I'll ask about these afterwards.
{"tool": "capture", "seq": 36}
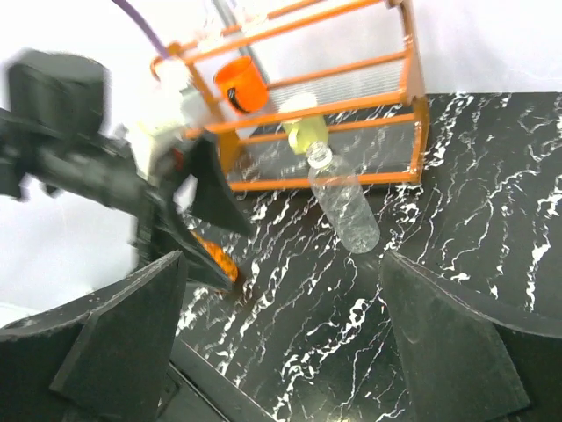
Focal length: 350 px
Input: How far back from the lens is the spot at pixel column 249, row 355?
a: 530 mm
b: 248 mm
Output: a
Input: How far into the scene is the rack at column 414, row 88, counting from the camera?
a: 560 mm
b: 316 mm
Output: a
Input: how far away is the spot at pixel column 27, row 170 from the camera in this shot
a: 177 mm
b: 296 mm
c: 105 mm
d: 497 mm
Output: b
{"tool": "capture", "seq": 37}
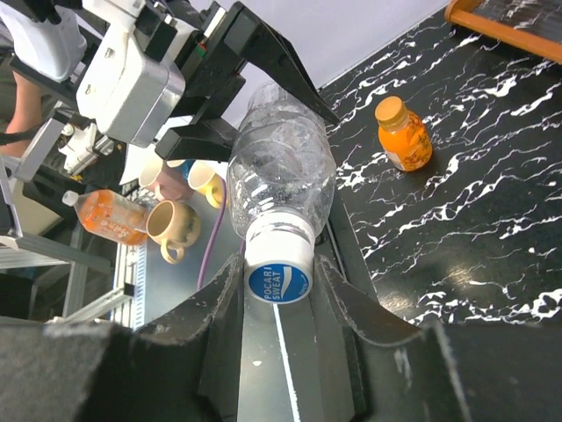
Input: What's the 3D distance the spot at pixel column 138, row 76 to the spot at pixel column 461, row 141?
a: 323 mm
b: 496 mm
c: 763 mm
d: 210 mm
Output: b
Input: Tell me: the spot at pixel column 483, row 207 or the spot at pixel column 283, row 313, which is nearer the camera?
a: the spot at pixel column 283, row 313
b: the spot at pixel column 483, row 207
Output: b
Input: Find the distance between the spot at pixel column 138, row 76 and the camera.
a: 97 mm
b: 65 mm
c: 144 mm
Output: c
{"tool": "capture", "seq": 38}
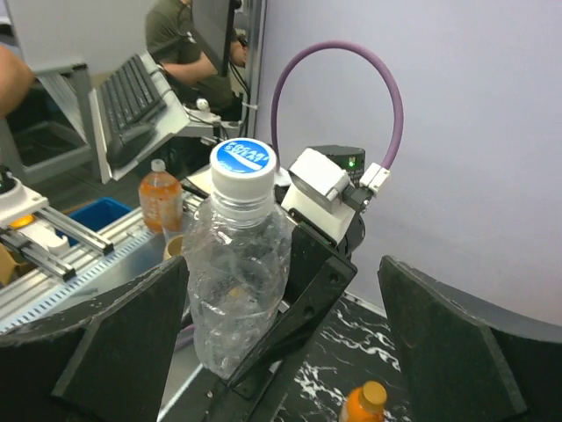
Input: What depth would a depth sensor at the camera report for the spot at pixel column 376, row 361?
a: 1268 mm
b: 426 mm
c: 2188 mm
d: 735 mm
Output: d
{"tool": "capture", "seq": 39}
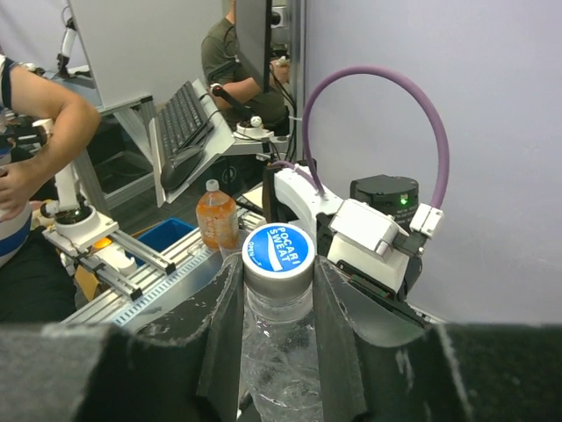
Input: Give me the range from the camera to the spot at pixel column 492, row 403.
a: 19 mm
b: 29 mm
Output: b
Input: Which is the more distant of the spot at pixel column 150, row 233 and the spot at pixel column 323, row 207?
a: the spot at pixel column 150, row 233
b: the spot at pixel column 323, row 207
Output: a
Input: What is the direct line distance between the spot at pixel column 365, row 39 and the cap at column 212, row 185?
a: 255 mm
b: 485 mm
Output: b
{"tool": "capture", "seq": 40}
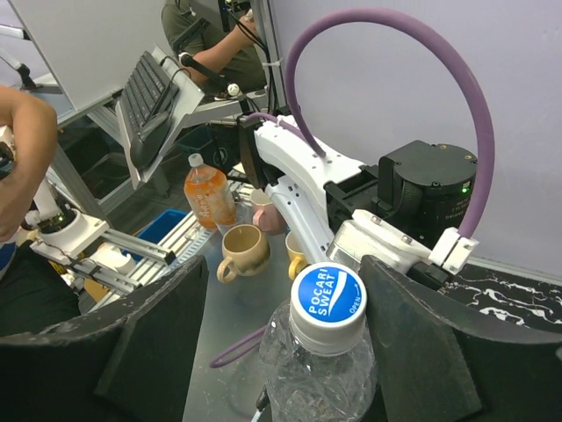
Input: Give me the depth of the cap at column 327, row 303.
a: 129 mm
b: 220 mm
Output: a
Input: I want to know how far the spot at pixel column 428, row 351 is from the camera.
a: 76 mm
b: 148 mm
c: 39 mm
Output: a
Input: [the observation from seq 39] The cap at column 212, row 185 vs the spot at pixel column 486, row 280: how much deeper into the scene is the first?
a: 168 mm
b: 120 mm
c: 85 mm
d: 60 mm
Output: a
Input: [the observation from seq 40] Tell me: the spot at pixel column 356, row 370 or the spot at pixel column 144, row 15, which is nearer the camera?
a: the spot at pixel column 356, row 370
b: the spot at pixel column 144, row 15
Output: a
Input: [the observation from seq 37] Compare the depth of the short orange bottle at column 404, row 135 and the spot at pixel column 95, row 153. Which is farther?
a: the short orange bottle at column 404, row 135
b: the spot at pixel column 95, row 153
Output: b
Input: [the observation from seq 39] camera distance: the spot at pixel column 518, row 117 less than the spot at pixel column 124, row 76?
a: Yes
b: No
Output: a
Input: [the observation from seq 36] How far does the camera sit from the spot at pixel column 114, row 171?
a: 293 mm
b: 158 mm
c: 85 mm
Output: a
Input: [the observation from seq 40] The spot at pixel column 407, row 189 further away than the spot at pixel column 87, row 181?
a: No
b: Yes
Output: a
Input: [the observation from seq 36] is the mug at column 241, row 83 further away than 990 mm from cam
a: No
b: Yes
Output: a
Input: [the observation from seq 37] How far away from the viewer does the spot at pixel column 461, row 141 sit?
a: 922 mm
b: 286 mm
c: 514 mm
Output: c
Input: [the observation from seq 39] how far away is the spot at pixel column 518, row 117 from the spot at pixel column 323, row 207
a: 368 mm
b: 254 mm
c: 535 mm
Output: a
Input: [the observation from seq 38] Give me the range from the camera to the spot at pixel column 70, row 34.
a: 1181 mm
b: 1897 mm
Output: b
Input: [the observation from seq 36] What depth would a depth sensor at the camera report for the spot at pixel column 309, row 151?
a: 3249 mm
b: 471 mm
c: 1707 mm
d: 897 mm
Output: b
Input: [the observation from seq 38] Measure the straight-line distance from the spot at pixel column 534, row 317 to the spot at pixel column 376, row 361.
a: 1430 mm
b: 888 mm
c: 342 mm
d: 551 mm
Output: c
